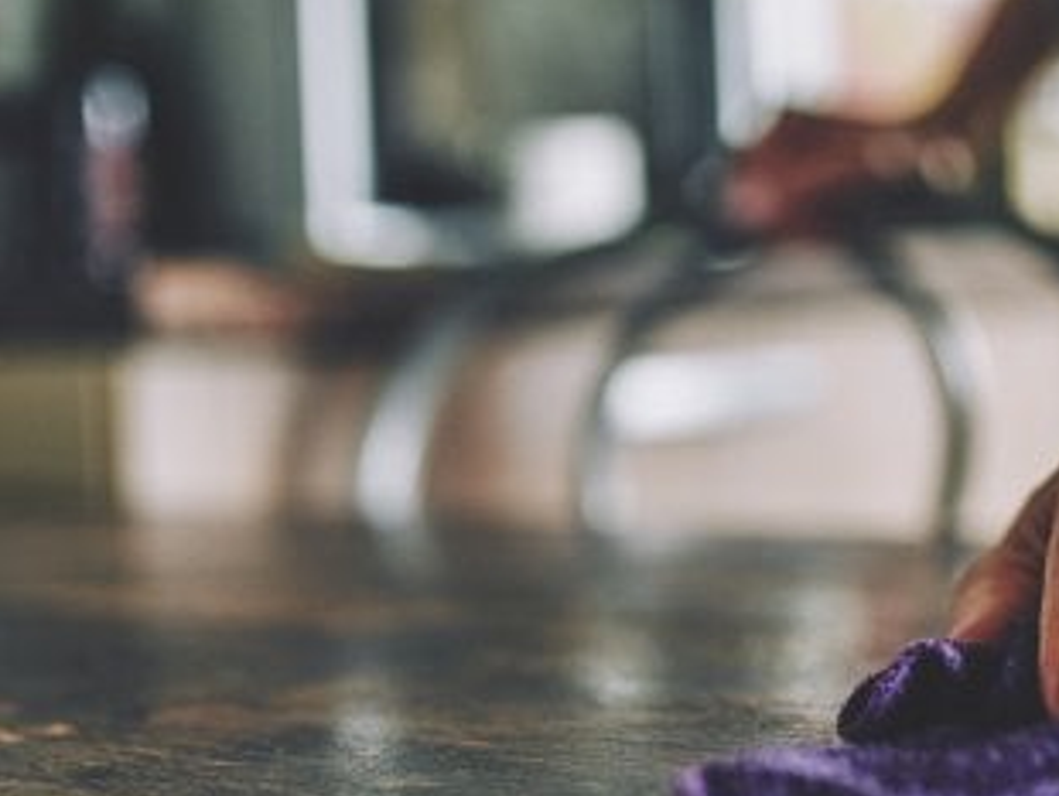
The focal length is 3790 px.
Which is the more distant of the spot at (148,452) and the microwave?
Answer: the microwave
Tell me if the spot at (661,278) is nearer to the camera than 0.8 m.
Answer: no
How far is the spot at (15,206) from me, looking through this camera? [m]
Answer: approximately 2.02 m
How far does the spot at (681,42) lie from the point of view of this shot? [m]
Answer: approximately 2.85 m
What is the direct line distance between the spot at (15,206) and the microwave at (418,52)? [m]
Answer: approximately 0.58 m
